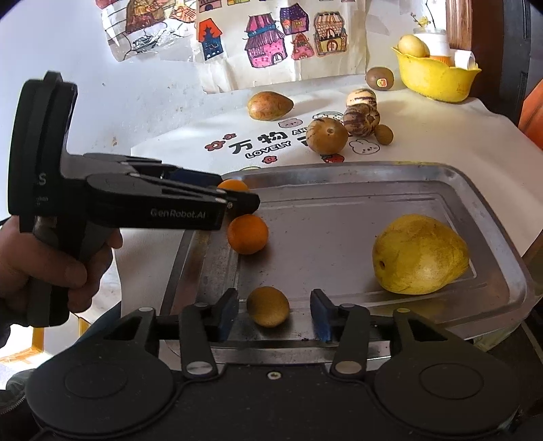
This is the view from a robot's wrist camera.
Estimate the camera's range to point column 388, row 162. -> 10.2in.
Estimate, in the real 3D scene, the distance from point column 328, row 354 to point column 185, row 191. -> 5.2in.
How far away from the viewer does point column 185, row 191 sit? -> 5.8in.
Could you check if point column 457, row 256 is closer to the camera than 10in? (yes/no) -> Yes.
